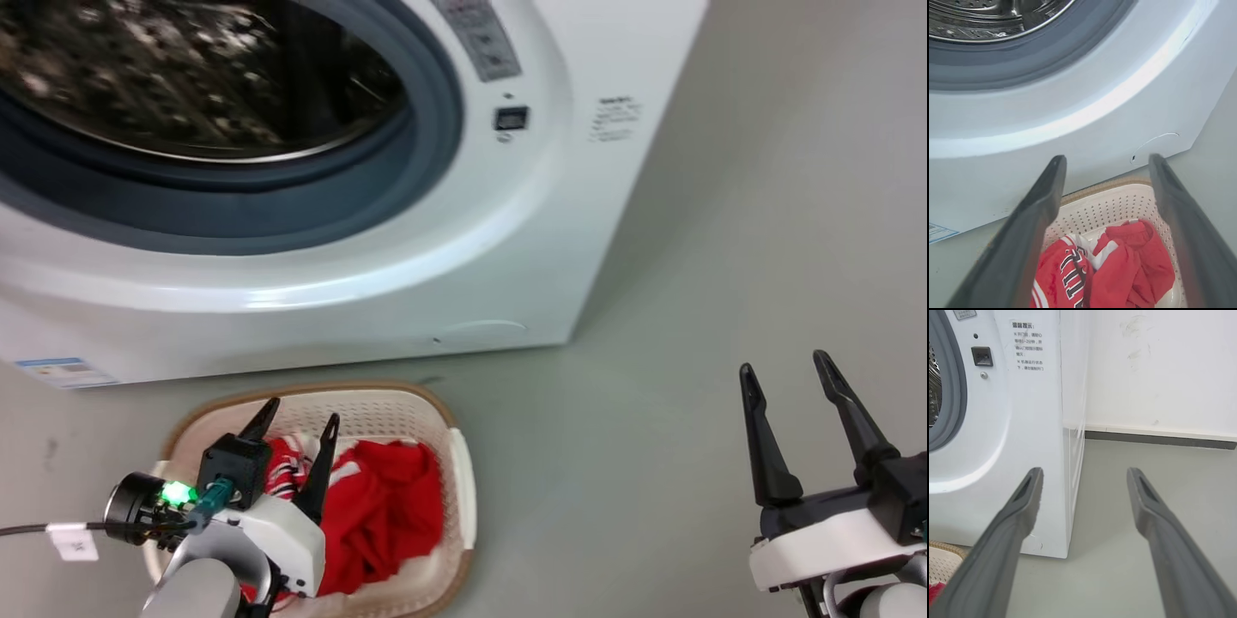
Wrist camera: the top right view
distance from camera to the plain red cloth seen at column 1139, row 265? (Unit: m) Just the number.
0.309

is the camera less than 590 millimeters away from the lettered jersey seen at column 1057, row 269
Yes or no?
yes

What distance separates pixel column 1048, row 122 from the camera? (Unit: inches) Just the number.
11.4

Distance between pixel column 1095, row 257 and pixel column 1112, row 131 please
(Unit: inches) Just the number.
8.5

